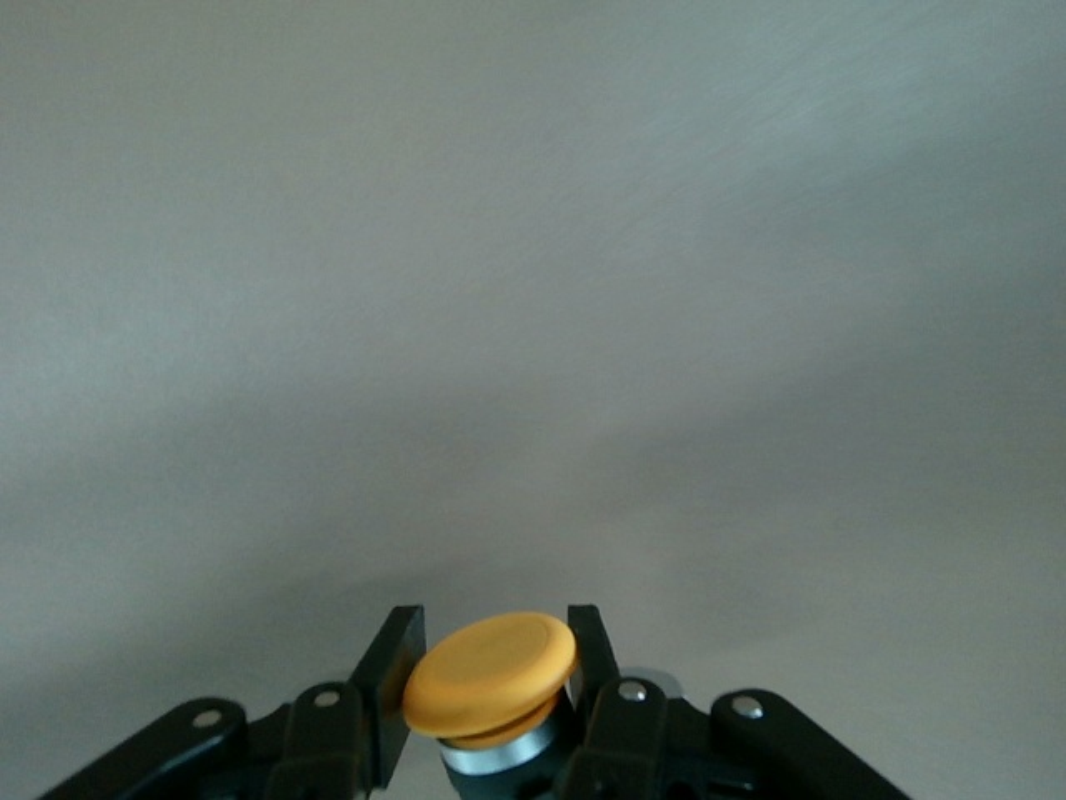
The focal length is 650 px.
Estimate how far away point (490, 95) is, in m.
0.229
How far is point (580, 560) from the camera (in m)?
0.262
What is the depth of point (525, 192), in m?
0.235
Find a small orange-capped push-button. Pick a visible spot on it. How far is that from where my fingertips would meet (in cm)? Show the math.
Where the fingertips would meet: pixel (494, 637), depth ≈ 16.4 cm
Small orange-capped push-button: pixel (490, 682), depth ≈ 13.0 cm
Forward = object depth - fingertip depth = 13.0 - 16.4 = -3.4 cm
Right of the fingertips ≈ 0.1 cm
Down from the fingertips ≈ -0.3 cm
Distance = √(forward² + right² + down²) = √((-3.4)² + 0.1² + (-0.3)²) = 3.4 cm
